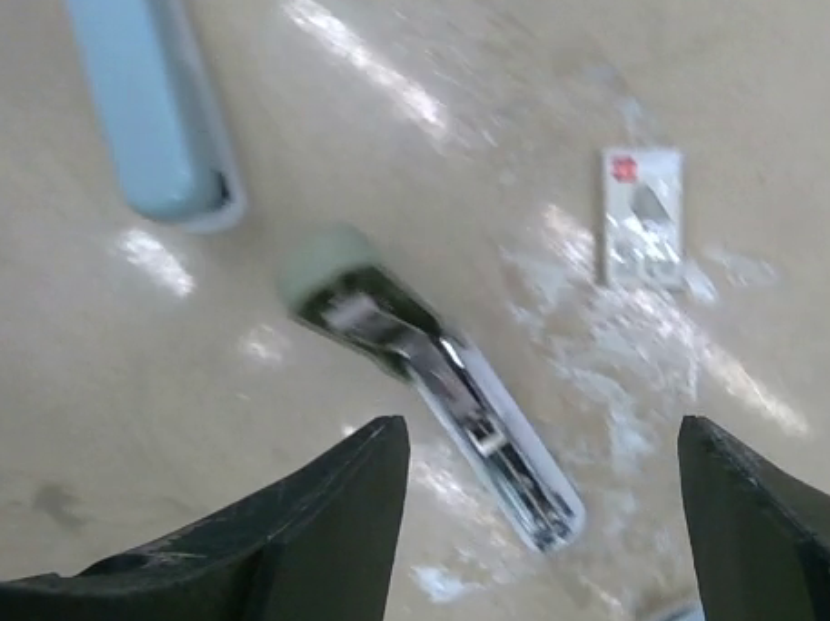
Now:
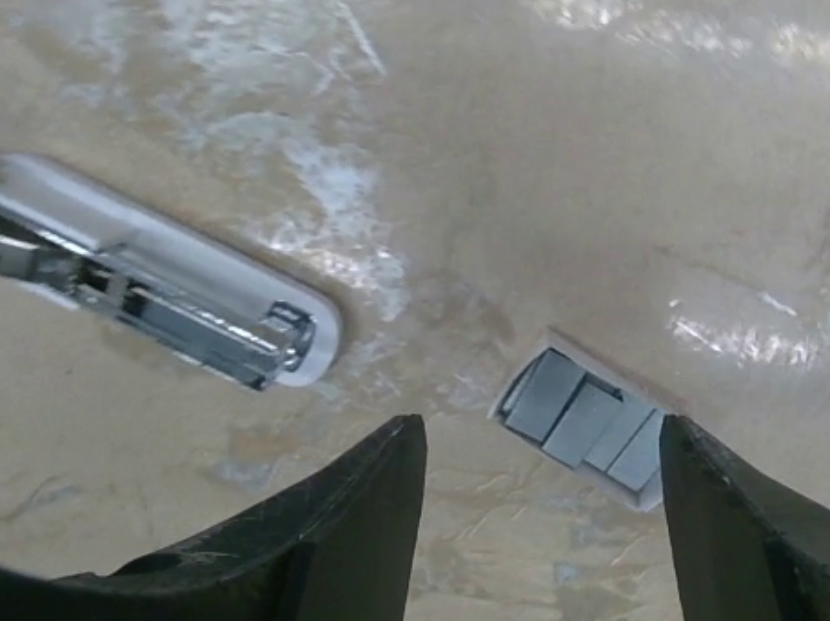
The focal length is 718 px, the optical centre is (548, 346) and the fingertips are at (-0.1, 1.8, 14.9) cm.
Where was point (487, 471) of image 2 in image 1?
out of view
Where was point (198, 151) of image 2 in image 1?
[560, 379]
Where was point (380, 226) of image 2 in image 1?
[637, 477]
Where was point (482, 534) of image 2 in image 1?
out of view
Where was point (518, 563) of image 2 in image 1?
out of view
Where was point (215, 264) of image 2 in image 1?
[535, 447]
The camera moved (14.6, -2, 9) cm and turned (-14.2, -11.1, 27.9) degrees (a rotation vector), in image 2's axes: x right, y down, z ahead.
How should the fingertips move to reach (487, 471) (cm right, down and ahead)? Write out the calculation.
Same point in image 1: out of view, so can't triangulate
Depth by eye ~ 22.8 cm
Right of the camera = (x - centre x) * depth / focal length = (487 - 548) * 22.8 / 718 = -1.9 cm
Down from the camera = (y - centre y) * depth / focal length = (471 - 346) * 22.8 / 718 = 4.0 cm
Offset = (right, down, depth) - fingertips = (-1.9, 4.0, 22.8) - (-0.1, 1.8, 14.9) = (-1.8, 2.2, 7.9) cm
Between the fingers? no
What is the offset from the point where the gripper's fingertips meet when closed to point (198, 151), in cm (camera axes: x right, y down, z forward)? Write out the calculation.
Same point in image 1: (560, 379)
Lens distortion: small
Without the rotation = (560, 379) rotated by (14.2, 11.1, -27.9) degrees = (669, 160)
Parallax in x = 669 - 198 = 471 px
Pixels from centre = 669 - 548 = 121 px
Depth = (focal length * move right - pixels from centre * move ahead) / parallax = (718 * 14.6 - 121 * 9) / 471 = (10482.8 - 1089) / 471 = 9393.8 / 471 = 19.9 cm
Right of the camera ~ -9.9 cm
Down from the camera ~ -5.5 cm
Offset = (right, down, depth) - fingertips = (-9.9, -5.5, 19.9) - (-0.1, 1.8, 14.9) = (-9.8, -7.3, 5.0) cm
Between the fingers? no
